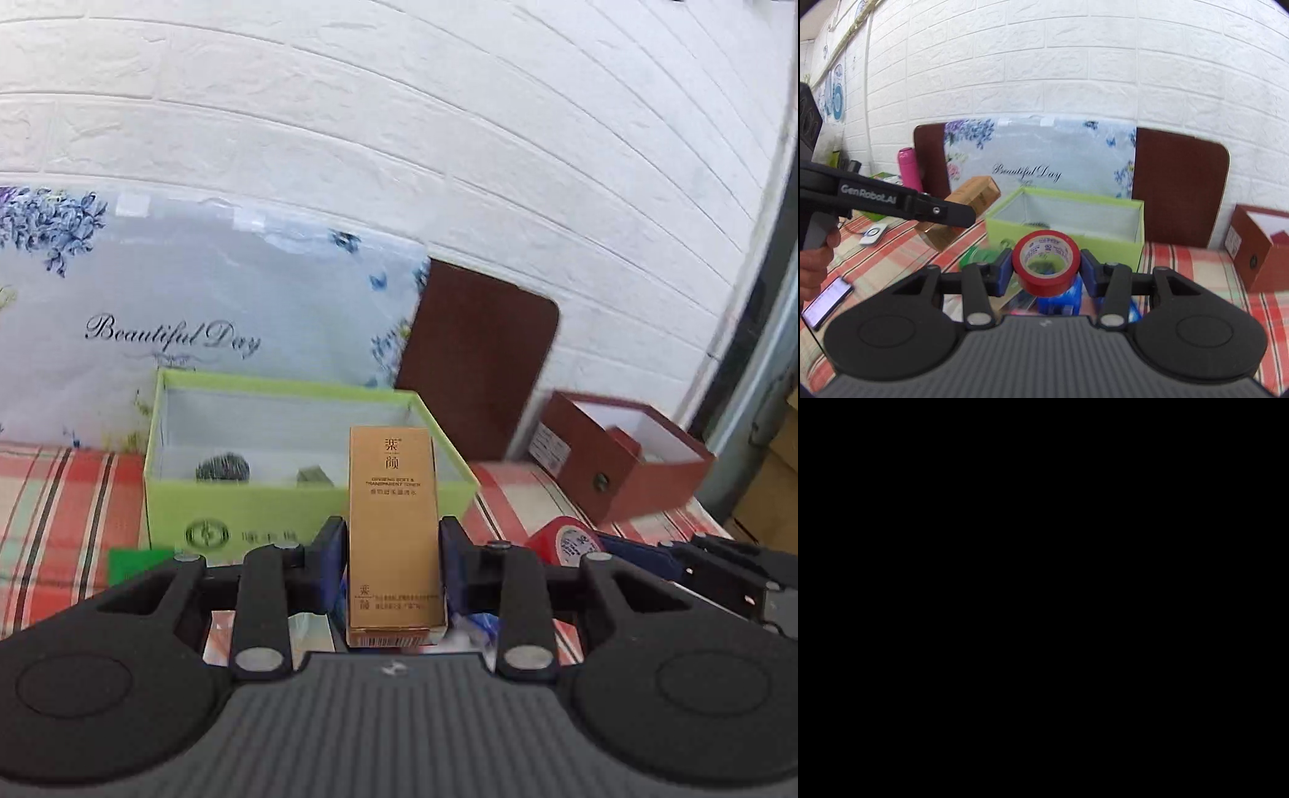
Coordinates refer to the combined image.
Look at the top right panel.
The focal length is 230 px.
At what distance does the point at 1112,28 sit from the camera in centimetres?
35.3

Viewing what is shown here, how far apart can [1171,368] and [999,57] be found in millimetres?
579

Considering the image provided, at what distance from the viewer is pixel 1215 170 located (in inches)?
14.35

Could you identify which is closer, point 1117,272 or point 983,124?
point 1117,272

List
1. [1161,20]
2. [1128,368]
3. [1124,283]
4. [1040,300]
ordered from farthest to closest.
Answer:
[1161,20] → [1040,300] → [1124,283] → [1128,368]

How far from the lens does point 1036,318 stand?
5.8cm

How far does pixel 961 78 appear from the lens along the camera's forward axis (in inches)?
20.01

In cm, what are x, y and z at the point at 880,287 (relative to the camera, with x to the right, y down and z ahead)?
(-31.2, 16.7, 32.2)

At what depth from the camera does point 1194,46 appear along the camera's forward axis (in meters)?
0.305

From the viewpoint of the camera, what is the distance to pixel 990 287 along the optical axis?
9.2cm

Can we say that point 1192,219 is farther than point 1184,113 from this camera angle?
Yes

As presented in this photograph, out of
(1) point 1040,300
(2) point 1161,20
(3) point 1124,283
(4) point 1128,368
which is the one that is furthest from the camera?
(2) point 1161,20

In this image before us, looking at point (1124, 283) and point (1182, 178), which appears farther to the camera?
point (1182, 178)

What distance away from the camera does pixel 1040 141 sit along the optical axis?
47.7cm

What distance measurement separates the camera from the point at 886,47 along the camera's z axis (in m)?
0.552

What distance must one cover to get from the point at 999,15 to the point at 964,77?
18.8 centimetres

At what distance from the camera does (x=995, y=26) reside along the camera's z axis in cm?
42.6

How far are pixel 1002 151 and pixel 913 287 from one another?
46.9 cm

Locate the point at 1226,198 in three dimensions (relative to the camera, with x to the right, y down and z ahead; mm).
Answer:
(405, 0, 389)

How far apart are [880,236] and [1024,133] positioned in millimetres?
439

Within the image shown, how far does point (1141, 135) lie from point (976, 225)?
42.7 cm

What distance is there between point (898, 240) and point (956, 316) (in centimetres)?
32.8

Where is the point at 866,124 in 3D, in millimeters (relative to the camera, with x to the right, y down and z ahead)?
(-790, -326, 725)
